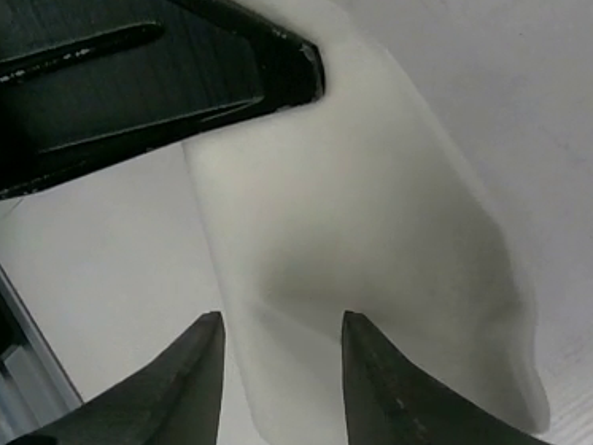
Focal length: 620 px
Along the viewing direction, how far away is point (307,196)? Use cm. about 15.6 centimeters
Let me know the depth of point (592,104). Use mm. about 362 millimeters
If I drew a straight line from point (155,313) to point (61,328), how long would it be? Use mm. about 84 millimeters
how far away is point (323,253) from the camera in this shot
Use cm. about 16.2 centimeters
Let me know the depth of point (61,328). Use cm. about 46.6 centimeters
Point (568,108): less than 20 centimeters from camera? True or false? false
